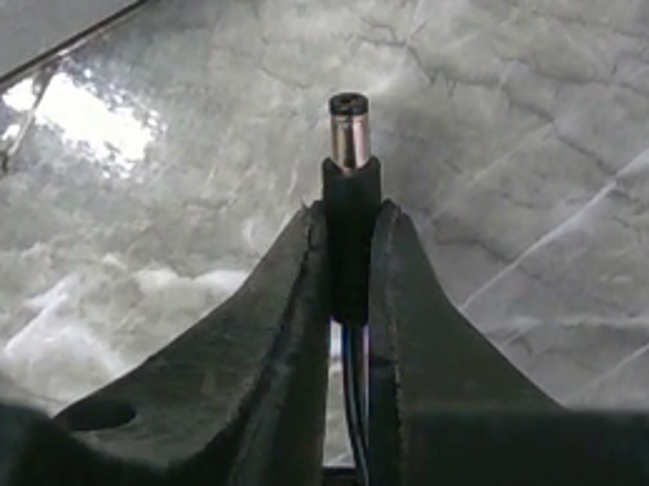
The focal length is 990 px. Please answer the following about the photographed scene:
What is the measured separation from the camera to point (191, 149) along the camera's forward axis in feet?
0.525

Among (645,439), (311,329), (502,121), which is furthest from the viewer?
(502,121)

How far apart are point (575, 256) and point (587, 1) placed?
42 mm

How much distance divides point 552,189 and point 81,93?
0.077 meters

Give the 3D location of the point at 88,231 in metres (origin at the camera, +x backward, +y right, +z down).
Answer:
(-0.166, -0.039, -0.002)

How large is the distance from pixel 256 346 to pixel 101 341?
0.086 m

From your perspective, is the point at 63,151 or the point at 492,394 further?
the point at 63,151

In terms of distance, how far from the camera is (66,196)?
16.4 cm

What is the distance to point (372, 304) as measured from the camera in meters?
0.107

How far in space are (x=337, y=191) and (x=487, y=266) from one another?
1.48 inches

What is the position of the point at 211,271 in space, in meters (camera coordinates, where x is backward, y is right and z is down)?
(-0.167, -0.018, 0.004)

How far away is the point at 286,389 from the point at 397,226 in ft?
0.169

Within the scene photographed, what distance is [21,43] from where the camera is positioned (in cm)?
13.1

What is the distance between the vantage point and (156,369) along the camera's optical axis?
0.090 m

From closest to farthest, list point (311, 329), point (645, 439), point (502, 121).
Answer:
point (645, 439) → point (311, 329) → point (502, 121)

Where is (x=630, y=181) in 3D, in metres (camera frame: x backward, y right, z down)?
(-0.155, 0.049, -0.010)

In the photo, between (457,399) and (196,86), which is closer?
(457,399)

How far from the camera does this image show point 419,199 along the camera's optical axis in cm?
15.9

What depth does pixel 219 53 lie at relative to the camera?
154 mm

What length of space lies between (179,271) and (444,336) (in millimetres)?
81

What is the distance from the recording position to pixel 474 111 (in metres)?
0.154

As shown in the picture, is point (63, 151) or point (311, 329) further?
point (63, 151)

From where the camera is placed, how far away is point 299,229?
0.434 ft
